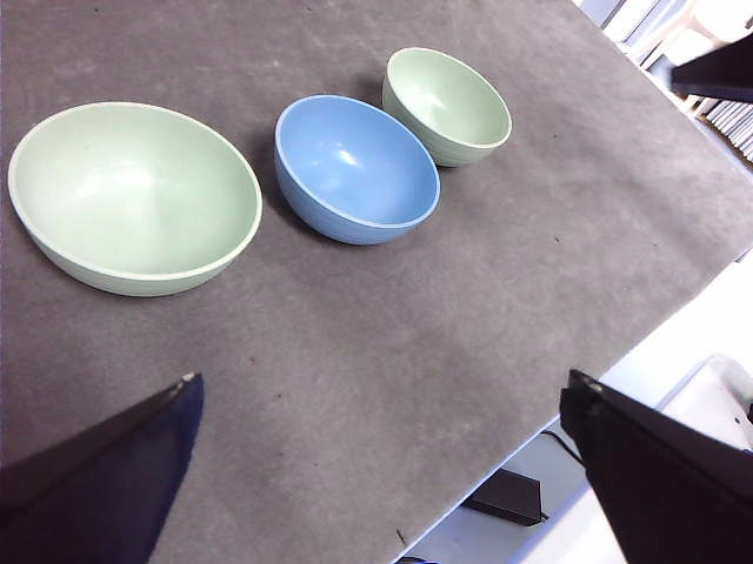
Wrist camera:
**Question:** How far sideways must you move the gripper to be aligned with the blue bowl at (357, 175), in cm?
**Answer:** 2.5 cm left

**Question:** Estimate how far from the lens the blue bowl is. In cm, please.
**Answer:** 47.7 cm

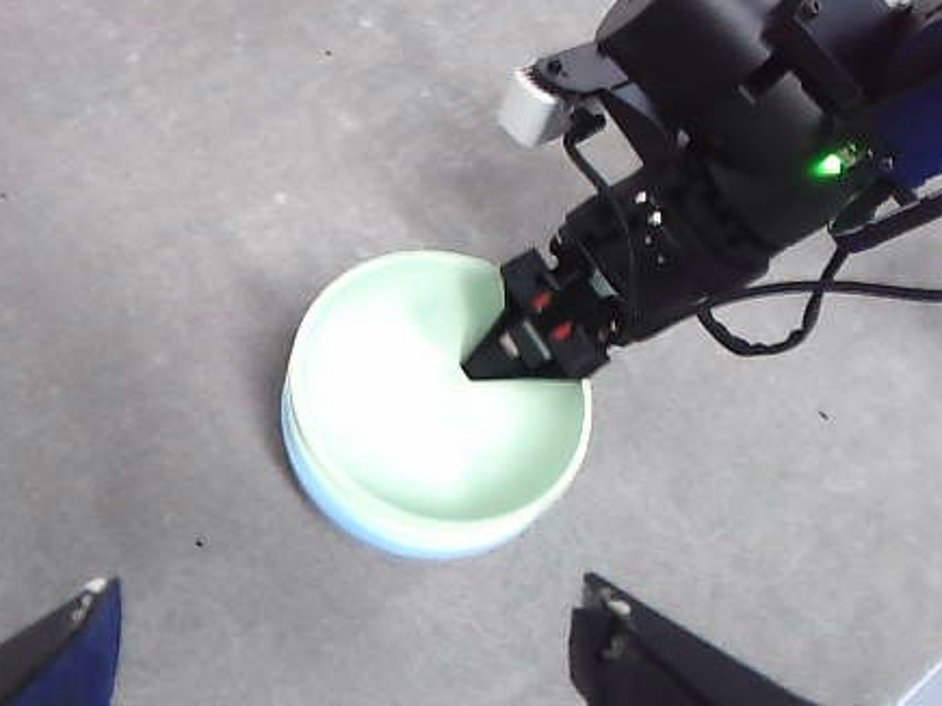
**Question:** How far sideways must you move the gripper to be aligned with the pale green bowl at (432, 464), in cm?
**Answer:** 3.9 cm right

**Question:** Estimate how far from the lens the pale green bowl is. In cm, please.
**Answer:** 46.7 cm

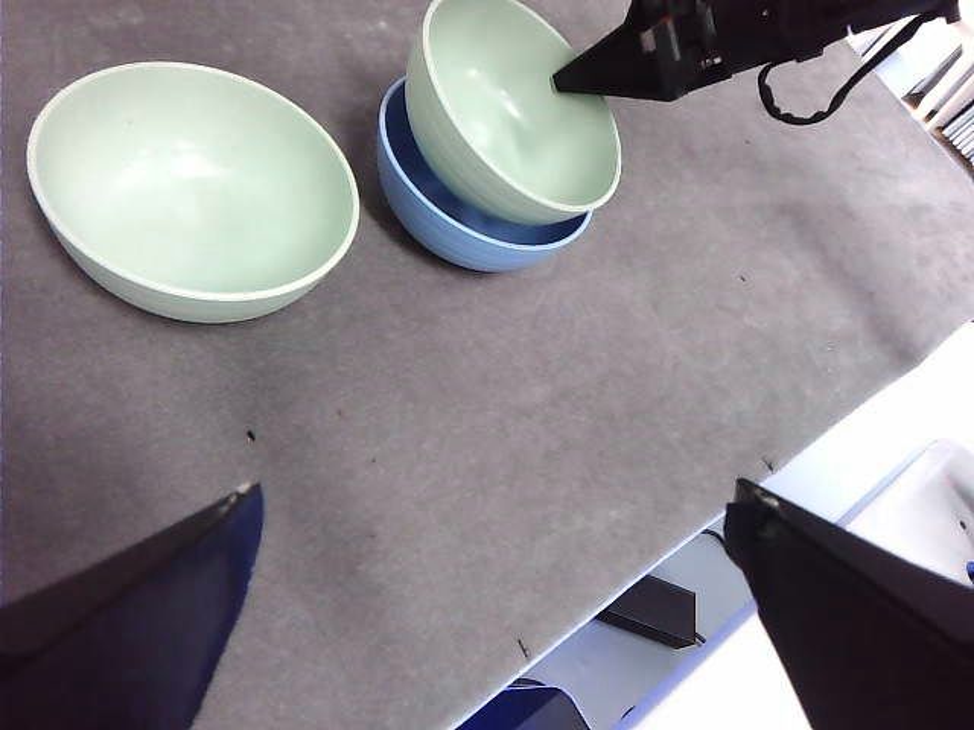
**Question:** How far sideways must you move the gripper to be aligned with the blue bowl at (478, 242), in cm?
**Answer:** 1.1 cm left

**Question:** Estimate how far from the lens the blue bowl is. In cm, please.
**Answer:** 37.2 cm

